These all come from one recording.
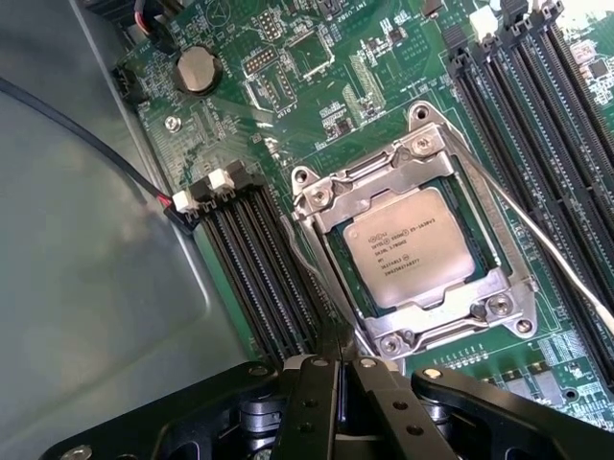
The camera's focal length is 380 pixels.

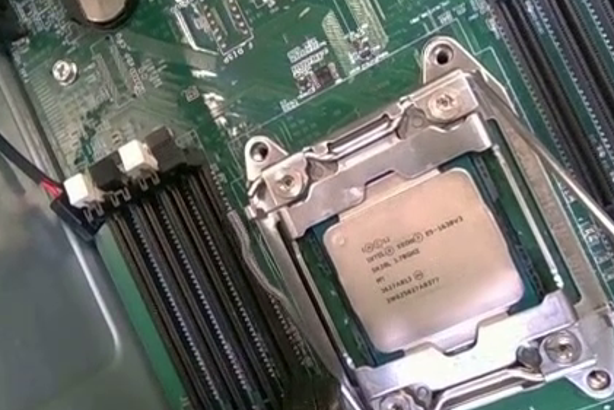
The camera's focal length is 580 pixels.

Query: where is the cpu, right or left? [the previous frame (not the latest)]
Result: right
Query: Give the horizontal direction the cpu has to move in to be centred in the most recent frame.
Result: left
